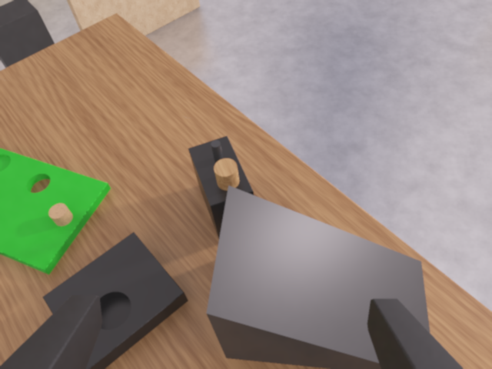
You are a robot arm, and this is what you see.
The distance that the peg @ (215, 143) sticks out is 2.1 cm.
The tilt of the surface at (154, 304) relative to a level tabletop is 0°.
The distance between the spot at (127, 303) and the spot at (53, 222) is 12.0 cm.
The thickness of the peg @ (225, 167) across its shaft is 1.9 cm.
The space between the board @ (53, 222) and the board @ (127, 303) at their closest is 2.9 cm.
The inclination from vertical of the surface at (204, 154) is 90°.
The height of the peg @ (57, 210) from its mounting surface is 1.4 cm.
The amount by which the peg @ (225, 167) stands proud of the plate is 2.0 cm.
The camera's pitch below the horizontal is 53°.
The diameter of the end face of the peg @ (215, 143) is 0.8 cm.
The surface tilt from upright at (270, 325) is 58°.
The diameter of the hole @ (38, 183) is 2.5 cm.
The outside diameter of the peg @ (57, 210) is 1.7 cm.
